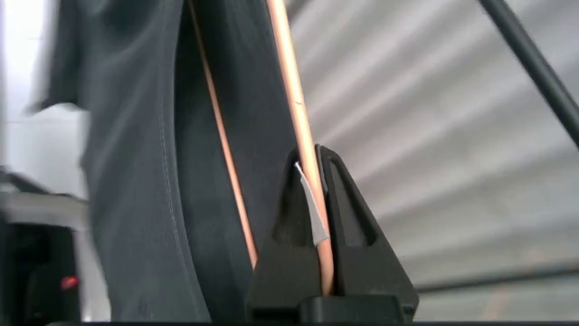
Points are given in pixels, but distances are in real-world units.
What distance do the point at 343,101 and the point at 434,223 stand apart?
644 mm

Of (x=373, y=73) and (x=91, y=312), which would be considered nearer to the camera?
(x=91, y=312)

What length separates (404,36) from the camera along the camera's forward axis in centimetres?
109.6

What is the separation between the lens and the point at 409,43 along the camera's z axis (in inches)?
42.80

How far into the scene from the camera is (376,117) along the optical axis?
123.2cm

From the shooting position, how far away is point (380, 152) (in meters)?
1.255

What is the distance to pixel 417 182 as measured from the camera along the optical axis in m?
1.142

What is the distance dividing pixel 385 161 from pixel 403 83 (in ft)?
1.056

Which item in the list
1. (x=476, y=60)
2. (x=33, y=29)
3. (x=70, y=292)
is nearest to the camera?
(x=70, y=292)

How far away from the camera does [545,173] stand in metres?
0.832

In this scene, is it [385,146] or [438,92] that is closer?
[438,92]

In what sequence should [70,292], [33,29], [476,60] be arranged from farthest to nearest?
1. [33,29]
2. [476,60]
3. [70,292]

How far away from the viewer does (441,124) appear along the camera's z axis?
1.044 metres

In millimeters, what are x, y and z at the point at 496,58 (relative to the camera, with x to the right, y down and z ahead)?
(648, -326, 897)

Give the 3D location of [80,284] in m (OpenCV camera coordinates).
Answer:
(-0.483, 0.283, 0.670)

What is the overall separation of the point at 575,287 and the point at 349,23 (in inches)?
46.56

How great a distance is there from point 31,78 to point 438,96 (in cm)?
146.1

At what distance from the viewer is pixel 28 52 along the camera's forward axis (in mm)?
1061

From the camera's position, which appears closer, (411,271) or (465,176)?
(465,176)

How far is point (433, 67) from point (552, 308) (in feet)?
2.764

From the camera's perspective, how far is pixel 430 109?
106.6 centimetres

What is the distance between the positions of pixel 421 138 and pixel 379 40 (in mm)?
432

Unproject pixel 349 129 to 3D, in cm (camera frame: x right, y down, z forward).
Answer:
(28.4, -15.3, 134.5)
